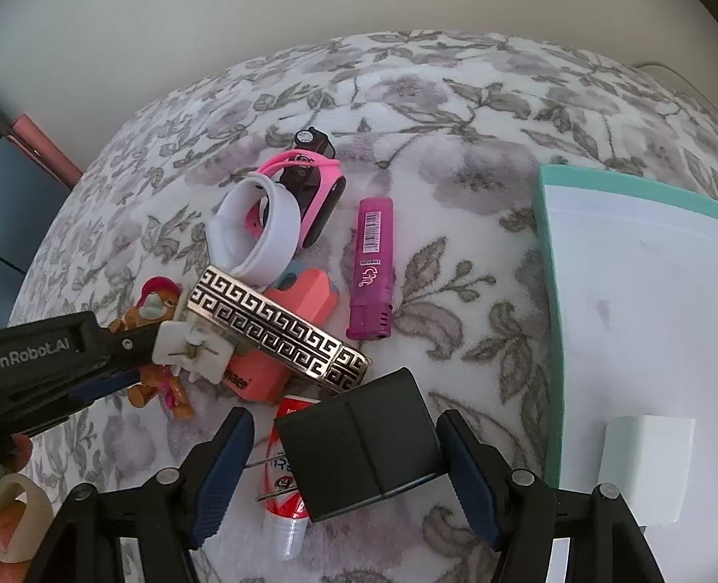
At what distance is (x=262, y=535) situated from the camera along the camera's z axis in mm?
116

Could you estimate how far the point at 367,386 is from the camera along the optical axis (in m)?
0.104

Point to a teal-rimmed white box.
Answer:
(650,324)

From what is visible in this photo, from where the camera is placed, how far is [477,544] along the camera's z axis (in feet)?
0.310

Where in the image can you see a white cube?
[647, 465]

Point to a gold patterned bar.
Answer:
(279, 329)

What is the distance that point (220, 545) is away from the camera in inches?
4.59

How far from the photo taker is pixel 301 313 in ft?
0.471

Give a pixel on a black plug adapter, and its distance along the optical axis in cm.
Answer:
[362,444], 9.4 cm

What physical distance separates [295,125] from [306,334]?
192 mm

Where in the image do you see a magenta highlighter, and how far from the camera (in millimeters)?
(372,267), 154 millimeters

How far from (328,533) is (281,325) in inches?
3.73

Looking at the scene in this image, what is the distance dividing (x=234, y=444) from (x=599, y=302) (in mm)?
163

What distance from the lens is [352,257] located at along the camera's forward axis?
173 mm

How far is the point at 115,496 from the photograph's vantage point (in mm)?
54

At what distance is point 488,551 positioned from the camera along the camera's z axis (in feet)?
0.301

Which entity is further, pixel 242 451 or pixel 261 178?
pixel 261 178

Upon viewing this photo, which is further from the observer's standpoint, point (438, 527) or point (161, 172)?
point (161, 172)

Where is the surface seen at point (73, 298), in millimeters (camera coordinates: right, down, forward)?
(-326, -4, 262)

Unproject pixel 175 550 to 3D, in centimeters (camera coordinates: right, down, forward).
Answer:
(-3.6, 5.0, 4.0)

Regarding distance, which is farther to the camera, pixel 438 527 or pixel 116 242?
pixel 116 242

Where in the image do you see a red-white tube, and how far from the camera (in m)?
[295,507], 0.107 m

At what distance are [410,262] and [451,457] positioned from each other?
98mm
